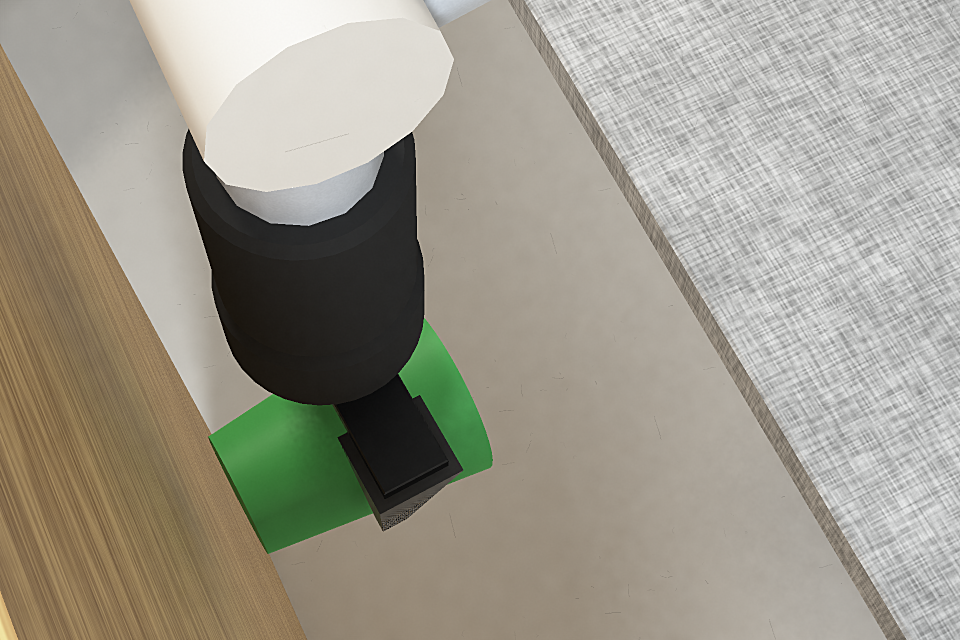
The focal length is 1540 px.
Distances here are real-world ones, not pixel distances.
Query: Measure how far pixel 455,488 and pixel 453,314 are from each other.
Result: 0.6 feet
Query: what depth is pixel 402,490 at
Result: The depth is 1.7 feet.
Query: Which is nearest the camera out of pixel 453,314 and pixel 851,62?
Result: Pixel 851,62.
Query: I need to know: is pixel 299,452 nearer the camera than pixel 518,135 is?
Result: Yes
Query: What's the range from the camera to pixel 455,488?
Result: Approximately 5.1 feet.
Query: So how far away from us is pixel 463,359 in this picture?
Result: It's roughly 5.3 feet from the lens.
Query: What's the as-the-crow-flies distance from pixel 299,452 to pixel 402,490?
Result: It comes to 0.4 feet.
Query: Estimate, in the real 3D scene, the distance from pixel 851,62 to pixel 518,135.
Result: My estimate is 2.9 feet.
